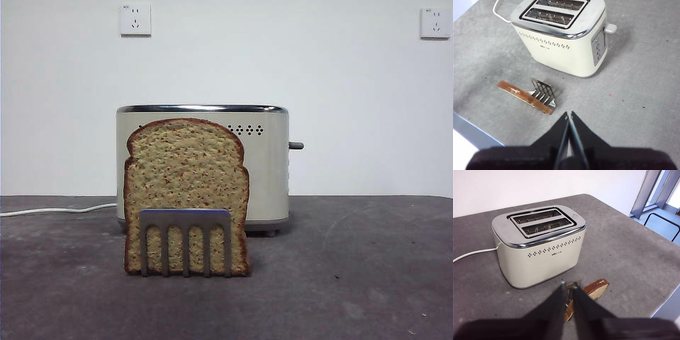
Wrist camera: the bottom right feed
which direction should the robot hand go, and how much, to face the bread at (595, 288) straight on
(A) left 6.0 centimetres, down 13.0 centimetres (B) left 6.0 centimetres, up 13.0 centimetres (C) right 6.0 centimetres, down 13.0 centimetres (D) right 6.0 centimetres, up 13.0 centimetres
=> C
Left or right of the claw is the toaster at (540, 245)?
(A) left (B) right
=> A
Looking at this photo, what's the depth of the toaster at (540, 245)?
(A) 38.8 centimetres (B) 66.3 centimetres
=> A
